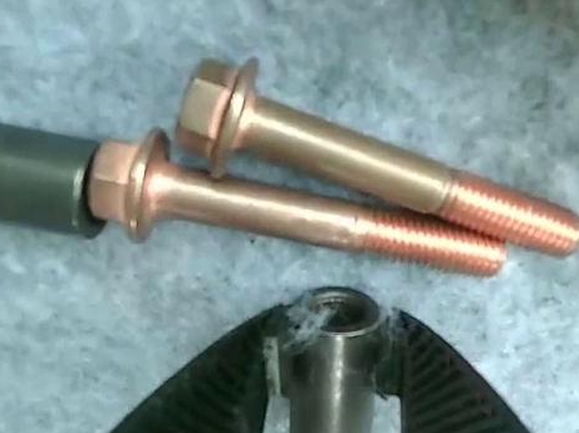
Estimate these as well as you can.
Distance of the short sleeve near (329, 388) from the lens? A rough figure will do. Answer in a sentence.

The range from the camera to the short sleeve near (329, 388) is 11 centimeters.

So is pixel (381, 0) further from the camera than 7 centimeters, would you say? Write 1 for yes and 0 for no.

1

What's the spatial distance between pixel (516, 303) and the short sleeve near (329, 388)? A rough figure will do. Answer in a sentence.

In the real scene, pixel (516, 303) and the short sleeve near (329, 388) are separated by 4 centimeters, point to point.

